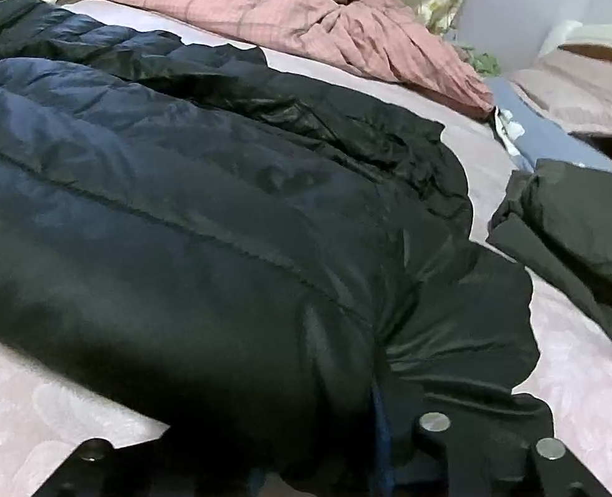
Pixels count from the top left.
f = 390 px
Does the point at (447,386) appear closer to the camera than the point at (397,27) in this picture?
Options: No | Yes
Yes
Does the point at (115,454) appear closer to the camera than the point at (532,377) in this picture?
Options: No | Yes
Yes
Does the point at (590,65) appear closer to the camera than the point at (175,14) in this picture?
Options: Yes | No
No
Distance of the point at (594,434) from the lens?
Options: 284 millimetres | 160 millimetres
160 millimetres
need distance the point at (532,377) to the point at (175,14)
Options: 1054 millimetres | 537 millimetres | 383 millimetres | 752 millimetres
752 millimetres
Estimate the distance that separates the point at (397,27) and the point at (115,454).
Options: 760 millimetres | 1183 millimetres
760 millimetres
